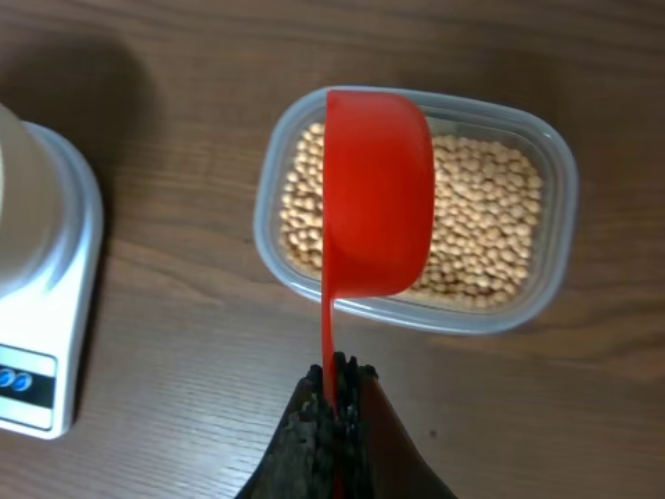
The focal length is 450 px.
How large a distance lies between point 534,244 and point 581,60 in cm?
14.6

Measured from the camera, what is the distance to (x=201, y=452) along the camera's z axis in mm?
312

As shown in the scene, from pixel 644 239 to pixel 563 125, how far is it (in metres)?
0.088

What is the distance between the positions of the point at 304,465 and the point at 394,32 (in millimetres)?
311

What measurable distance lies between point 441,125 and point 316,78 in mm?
114

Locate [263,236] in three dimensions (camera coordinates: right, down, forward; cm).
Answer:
(-3.7, -0.7, 24.2)

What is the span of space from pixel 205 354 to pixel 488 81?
0.885ft

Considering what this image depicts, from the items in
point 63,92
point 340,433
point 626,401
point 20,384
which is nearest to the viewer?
point 340,433

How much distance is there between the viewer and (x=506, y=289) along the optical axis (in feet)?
0.790

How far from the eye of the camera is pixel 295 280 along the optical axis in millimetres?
239

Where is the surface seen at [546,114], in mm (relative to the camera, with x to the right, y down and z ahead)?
(140, -89, 296)

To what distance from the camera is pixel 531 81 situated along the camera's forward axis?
29.9 centimetres

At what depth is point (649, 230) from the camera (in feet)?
0.931

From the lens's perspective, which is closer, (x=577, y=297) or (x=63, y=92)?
(x=577, y=297)

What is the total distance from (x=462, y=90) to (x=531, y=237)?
12.1cm

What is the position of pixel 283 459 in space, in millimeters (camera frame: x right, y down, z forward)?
(-7, 31, 66)

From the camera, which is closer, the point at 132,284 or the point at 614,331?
the point at 614,331

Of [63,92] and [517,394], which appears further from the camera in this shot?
[63,92]

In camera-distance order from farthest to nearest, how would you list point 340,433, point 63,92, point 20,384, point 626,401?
point 63,92 → point 20,384 → point 626,401 → point 340,433

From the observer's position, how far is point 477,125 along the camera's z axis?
9.43 inches

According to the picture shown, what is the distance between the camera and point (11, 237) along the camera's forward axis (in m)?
0.245

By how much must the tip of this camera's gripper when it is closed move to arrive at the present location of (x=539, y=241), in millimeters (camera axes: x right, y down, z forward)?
(109, -38, 138)

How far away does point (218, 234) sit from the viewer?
1.050 ft

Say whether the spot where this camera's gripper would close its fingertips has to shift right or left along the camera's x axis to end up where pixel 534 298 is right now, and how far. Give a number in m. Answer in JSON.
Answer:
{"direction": "right", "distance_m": 0.102}

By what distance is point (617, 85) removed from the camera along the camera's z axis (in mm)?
292

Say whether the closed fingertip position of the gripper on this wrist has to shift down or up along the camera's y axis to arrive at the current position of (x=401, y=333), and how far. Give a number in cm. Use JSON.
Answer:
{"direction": "down", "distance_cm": 2.1}

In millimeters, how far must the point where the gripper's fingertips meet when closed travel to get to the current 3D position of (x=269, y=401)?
228
